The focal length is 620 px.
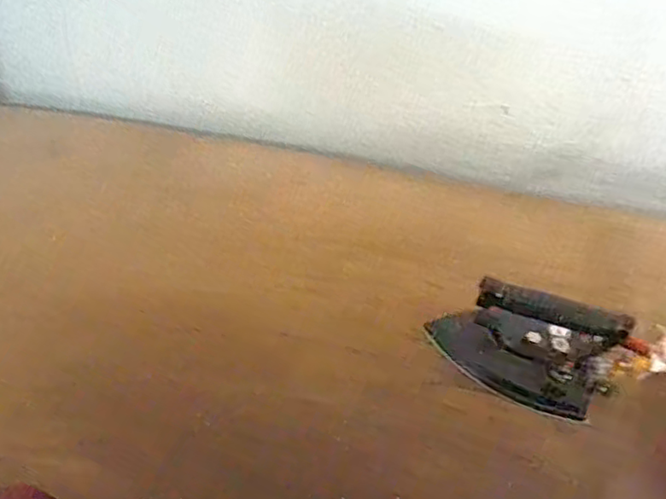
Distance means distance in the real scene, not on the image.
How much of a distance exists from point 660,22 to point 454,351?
20.57 inches

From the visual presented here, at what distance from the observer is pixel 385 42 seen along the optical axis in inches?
40.39

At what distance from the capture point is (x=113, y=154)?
35.04 inches

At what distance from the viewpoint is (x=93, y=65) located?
110.3 cm

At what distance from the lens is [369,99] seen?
1048 millimetres

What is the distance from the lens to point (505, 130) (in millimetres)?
1042

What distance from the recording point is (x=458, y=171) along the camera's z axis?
1070mm

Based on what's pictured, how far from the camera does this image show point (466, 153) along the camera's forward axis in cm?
106.2

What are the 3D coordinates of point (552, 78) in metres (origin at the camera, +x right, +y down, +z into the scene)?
(0.298, -0.231, 1.010)

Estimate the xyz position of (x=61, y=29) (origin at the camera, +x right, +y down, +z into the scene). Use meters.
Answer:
(-0.455, -0.356, 1.031)

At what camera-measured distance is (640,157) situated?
3.338 ft

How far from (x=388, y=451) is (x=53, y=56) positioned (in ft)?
2.742

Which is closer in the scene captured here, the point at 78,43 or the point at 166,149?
the point at 166,149

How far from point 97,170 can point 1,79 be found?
11.37 inches

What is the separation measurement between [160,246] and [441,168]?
18.24 inches

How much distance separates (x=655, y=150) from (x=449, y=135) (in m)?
0.280

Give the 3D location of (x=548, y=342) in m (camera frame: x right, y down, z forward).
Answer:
(0.236, 0.112, 0.751)

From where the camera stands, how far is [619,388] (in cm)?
76.8

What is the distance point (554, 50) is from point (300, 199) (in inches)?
15.95
